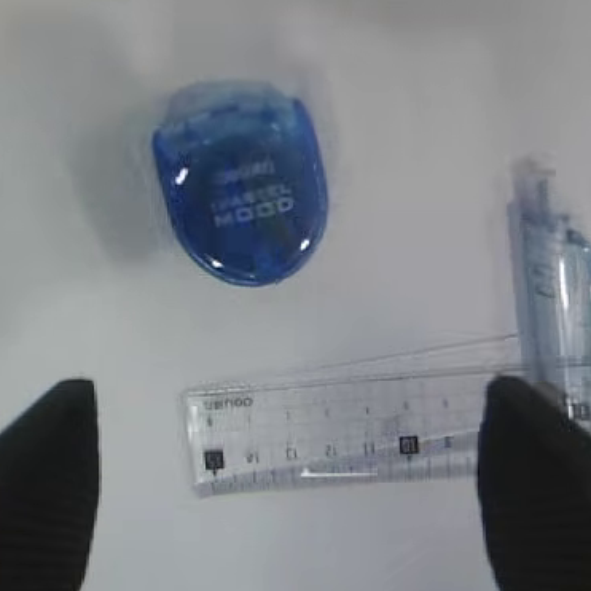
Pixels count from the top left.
On the wrist camera, does the arm need to shift up or down to be pointed dead at the blue pencil sharpener near (238,158)? -> I'd say up.
Which way is the blue pencil sharpener near (238,158) from the gripper, left or right? -> Looks like left.
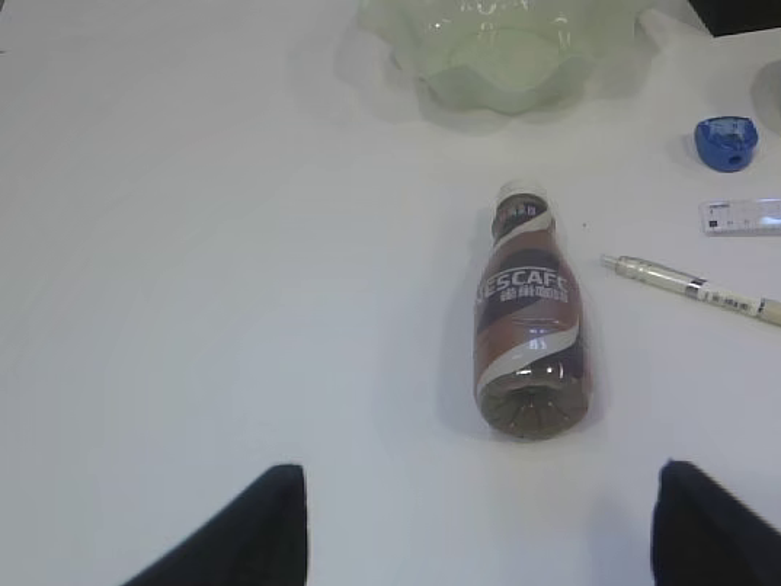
Which way is the white cap near (518,185) from the gripper, left or right? -> Looks like right.
